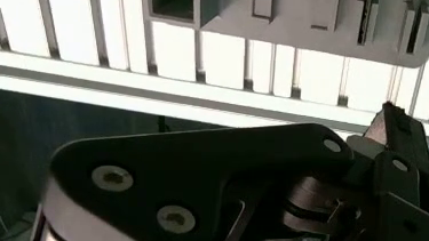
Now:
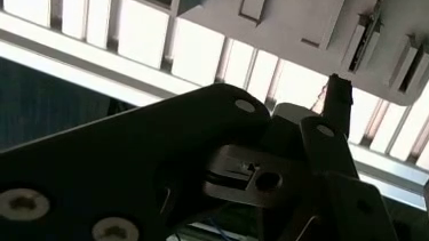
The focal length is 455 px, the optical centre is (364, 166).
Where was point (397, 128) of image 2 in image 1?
[415, 90]
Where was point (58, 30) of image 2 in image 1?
[106, 65]
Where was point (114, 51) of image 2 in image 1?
[155, 74]
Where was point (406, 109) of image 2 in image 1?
[419, 69]
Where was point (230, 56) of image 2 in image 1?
[253, 56]
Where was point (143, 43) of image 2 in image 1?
[178, 61]
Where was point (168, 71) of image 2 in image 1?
[203, 82]
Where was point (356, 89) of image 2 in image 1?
[369, 62]
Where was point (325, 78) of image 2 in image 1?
[340, 57]
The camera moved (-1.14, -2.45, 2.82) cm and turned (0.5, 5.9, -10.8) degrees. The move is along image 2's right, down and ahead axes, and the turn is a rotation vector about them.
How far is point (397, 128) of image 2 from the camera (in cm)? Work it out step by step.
Match in image 1: (415, 90)
Lens distortion: small
Corrected for the turn = (415, 90) rotated by (-0.5, -5.9, 10.8) degrees = (381, 101)
Parallax in y = 101 - 128 = -27 px
Pixels from centre = 101 - 166 = -65 px
Depth = (focal length * move down - pixels from centre * move ahead) / parallax = (455 * (-2.45) - (-65) * 2.82) / (-27) = (-1114.75 - (-183.3)) / (-27) = -931.45 / (-27) = 34.5 cm
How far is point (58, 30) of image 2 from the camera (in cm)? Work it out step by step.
Match in image 1: (106, 65)
Lens distortion: too large to triangulate
Estimated depth: about 32.5 cm
